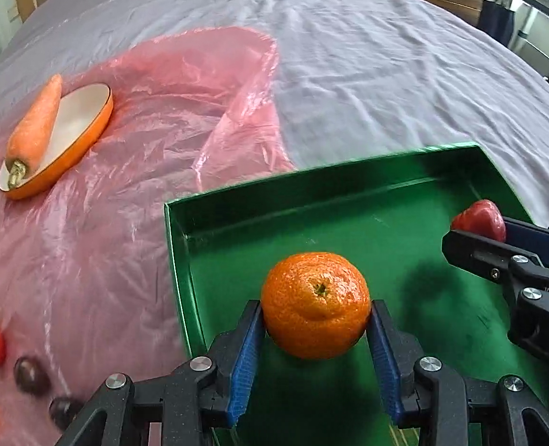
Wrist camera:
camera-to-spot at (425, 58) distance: 31 cm.
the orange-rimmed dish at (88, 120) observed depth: 25 cm.
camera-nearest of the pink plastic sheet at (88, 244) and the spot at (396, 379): The spot at (396, 379).
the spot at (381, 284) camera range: 16 cm.
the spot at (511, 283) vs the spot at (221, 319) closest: The spot at (511, 283).
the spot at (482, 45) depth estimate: 36 cm.
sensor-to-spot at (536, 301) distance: 6 cm.
